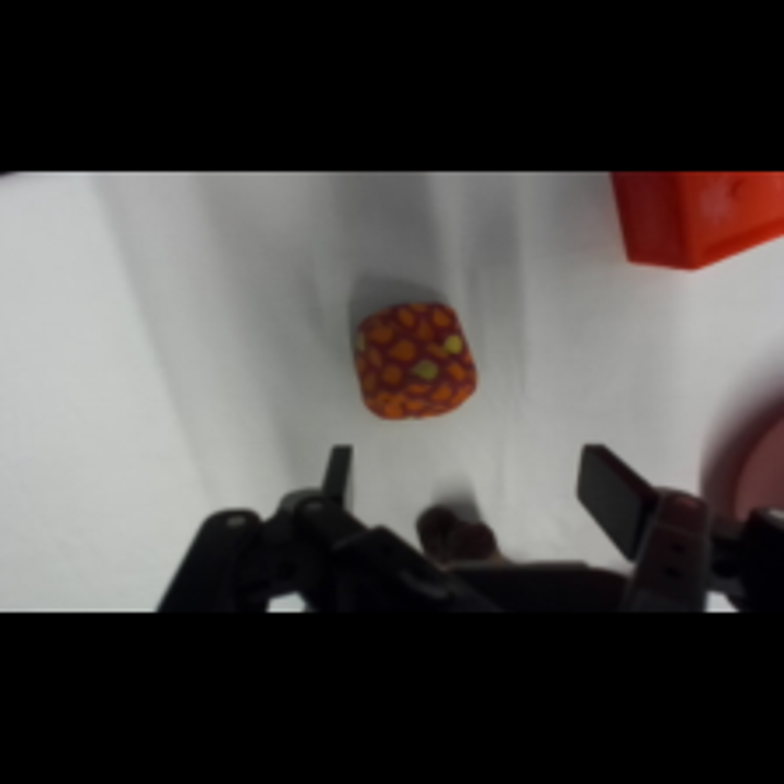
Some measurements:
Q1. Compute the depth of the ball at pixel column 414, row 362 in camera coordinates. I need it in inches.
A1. 8.3 in

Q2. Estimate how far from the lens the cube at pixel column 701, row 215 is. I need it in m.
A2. 0.189 m

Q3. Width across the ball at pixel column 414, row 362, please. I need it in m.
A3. 0.059 m

